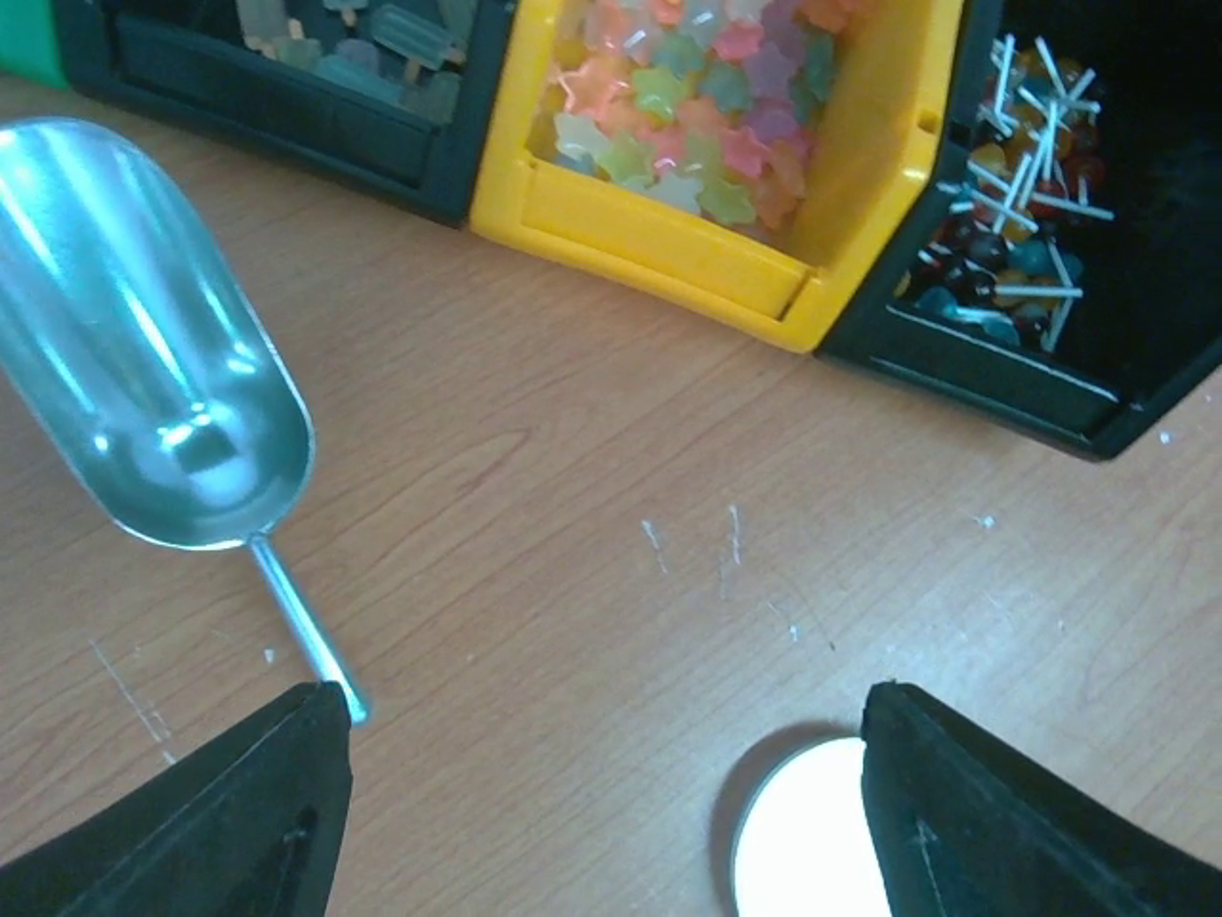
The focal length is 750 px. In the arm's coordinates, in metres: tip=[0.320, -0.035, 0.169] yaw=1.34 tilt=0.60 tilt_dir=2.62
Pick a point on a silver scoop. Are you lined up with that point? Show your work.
Silver scoop: at (153, 363)
Where the gripper would land if it went straight down: (518, 632)
Offset right in the picture ≈ -0.102 m
Offset up in the picture ≈ 0.075 m
Picture right, in the arm's axes = (cos(yaw), sin(yaw)) = (cos(1.34), sin(1.34)) = (0.229, 0.973)
Picture up, in the arm's axes = (-sin(yaw), cos(yaw)) = (-0.973, 0.229)
Move = offset right · picture right + offset up · picture up = -0.102 · (0.229, 0.973) + 0.075 · (-0.973, 0.229) = (-0.096, -0.082) m
New position = tip + move = (0.320, -0.035) + (-0.096, -0.082) = (0.224, -0.117) m
Length of the move = √((-0.096)² + (-0.082)²) = 0.126 m
Lined up (within 0.02 m)? 0.126 ≥ 0.02, so no
